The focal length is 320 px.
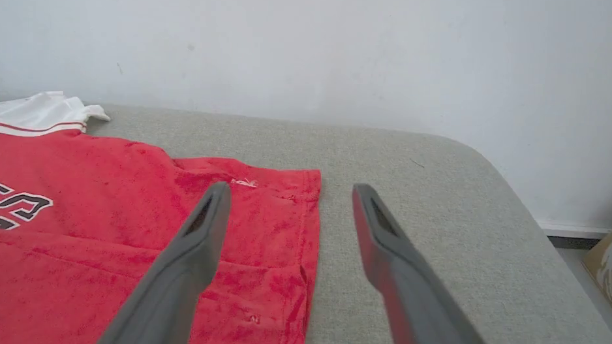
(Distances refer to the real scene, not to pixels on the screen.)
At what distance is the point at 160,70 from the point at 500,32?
536mm

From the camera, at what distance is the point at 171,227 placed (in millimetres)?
261

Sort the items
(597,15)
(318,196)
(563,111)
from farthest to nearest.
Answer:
(563,111), (597,15), (318,196)

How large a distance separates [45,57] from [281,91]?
0.40 m

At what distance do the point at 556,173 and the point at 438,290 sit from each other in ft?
2.43

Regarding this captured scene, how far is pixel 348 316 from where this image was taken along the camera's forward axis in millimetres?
232

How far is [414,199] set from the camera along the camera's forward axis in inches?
13.31

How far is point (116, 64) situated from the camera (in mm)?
508

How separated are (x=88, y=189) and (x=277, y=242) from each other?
178 millimetres

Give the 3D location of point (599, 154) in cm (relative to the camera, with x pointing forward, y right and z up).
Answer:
(61.3, 55.4, 3.3)

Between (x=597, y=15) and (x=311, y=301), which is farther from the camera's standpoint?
(x=597, y=15)

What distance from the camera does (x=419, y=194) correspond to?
13.59 inches

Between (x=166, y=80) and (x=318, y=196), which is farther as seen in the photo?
(x=166, y=80)

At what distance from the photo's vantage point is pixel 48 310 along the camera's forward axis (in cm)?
20.2

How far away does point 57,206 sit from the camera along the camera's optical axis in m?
0.26

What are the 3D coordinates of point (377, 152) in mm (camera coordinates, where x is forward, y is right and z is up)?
(402, 87, 24)

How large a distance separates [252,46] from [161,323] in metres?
0.48

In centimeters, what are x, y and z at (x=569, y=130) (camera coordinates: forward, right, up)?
(58.1, 47.3, 7.5)

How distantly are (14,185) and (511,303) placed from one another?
0.43 meters

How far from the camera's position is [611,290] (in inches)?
26.22

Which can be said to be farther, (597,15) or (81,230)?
(597,15)

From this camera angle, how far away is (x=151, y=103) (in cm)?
55.5

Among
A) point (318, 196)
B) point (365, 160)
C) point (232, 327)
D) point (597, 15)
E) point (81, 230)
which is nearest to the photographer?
point (232, 327)
